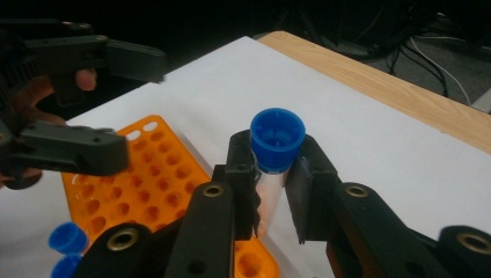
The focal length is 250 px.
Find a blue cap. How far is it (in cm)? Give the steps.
Location: (68, 240)
Endpoints: (56, 228), (79, 251)
Size in pixels = √((79 − 56)² + (251 − 228)²) = 33 px
Actual size ≈ 2.0 cm
Distance from the camera = focal length × actual size / size in pixels = 250 × 2.0 / 33 = 15.2 cm
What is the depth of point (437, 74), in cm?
134.9
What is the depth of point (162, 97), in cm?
43.0
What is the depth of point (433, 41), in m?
1.56
